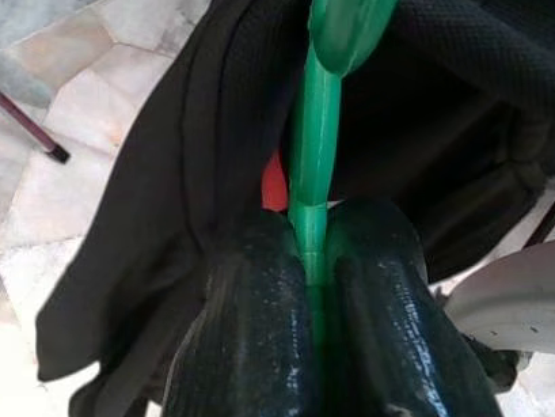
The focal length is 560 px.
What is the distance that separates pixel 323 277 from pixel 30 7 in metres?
1.182

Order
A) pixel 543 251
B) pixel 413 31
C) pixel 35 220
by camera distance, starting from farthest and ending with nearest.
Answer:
pixel 35 220 → pixel 543 251 → pixel 413 31

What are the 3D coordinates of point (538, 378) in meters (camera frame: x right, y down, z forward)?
(0.426, 0.277, 0.905)

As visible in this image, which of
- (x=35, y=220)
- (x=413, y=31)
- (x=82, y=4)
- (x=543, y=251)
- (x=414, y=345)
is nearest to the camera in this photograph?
(x=414, y=345)

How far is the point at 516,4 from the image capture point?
0.081 meters

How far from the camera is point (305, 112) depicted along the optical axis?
81mm

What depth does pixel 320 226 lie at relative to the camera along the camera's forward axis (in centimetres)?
8.6

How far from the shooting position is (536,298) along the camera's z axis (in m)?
0.393

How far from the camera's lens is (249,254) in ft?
0.241

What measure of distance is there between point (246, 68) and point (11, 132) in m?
0.986

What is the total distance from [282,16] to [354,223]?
0.120ft

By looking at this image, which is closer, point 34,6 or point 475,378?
point 475,378

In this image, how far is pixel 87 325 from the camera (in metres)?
0.235

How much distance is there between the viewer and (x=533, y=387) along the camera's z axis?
89.9cm

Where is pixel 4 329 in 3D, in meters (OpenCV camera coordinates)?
(-0.416, 0.184, 0.826)

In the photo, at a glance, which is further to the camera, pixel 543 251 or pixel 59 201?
pixel 59 201

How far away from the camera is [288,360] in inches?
2.34

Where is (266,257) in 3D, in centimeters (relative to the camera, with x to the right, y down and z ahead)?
(-0.1, 0.6, 7.2)

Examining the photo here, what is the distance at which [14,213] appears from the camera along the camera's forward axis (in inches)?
35.38

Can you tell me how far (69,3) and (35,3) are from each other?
66 millimetres

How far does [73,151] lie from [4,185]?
127mm

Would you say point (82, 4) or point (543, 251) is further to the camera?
point (82, 4)

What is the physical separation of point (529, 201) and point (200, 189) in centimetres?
9.5
